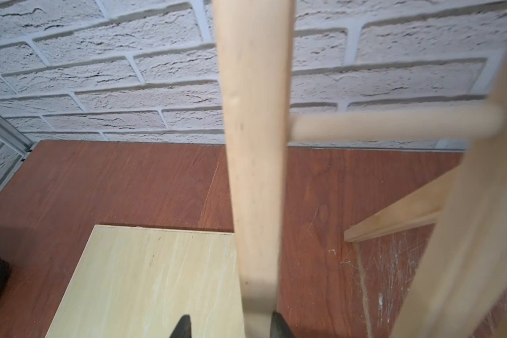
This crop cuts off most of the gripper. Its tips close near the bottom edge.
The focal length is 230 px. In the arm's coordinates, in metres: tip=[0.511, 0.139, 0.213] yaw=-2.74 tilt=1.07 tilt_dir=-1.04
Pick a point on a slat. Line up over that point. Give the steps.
Slat: pixel (251, 13)
Spot straight below the gripper: (237, 330)
Offset right in the image ≈ 0.023 m
Offset up in the image ≈ 0.038 m
Image right, in the arm's axes = (cos(yaw), sin(yaw)) = (cos(-2.74), sin(-2.74)) = (-0.920, -0.391)
Image up, in the arm's axes = (-sin(yaw), cos(yaw)) = (0.391, -0.920)
Move = offset right × image right + offset up × image up = 0.023 × (-0.920, -0.391) + 0.038 × (0.391, -0.920) = (-0.006, -0.044) m
New position = tip + move = (0.511, 0.139) + (-0.006, -0.044) = (0.505, 0.095) m
Distance to move = √((-0.006)² + (-0.044)²) = 0.044 m
Lined up before the move (within 0.02 m)? 0.044 ≥ 0.02, so no
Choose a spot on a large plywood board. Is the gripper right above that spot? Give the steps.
Large plywood board: pixel (149, 275)
Spot straight below the gripper: (237, 330)
Offset right in the image ≈ -0.171 m
Offset up in the image ≈ 0.086 m
Image right, in the arm's axes = (cos(yaw), sin(yaw)) = (cos(-2.74), sin(-2.74)) = (-0.920, -0.391)
Image up, in the arm's axes = (-sin(yaw), cos(yaw)) = (0.391, -0.920)
Move = offset right × image right + offset up × image up = -0.171 × (-0.920, -0.391) + 0.086 × (0.391, -0.920) = (0.191, -0.012) m
New position = tip + move = (0.511, 0.139) + (0.191, -0.012) = (0.702, 0.127) m
Distance to move = √(0.191² + (-0.012)²) = 0.191 m
Lined up (within 0.02 m)? 0.191 ≥ 0.02, so no
